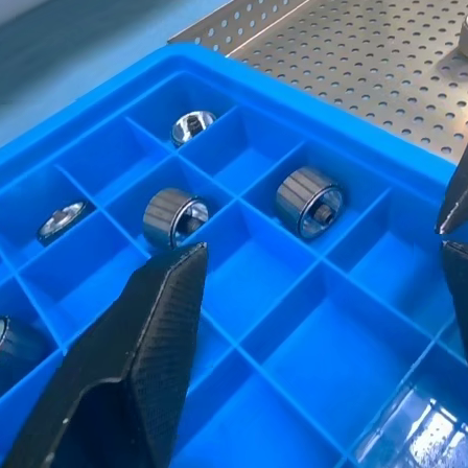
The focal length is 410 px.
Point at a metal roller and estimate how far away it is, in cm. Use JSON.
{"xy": [308, 199], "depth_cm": 20.5}
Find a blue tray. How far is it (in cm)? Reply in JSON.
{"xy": [329, 364], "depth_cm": 18.3}
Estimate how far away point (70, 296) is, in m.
0.22
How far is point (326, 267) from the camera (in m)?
0.18
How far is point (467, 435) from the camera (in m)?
0.16
